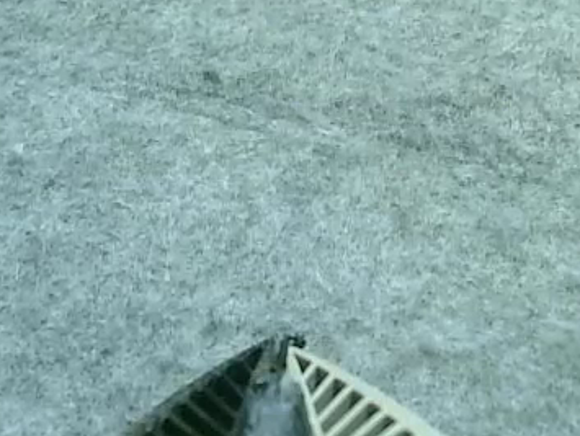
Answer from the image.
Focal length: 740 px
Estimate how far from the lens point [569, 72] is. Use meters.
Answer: about 0.207 meters
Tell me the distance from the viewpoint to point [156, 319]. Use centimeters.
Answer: about 18.7 centimeters
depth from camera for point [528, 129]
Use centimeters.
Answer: about 19.9 centimeters
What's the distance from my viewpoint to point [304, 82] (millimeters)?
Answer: about 219 millimeters
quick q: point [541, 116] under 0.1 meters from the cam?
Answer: no
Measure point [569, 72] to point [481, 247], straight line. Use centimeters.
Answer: about 6.2 centimeters
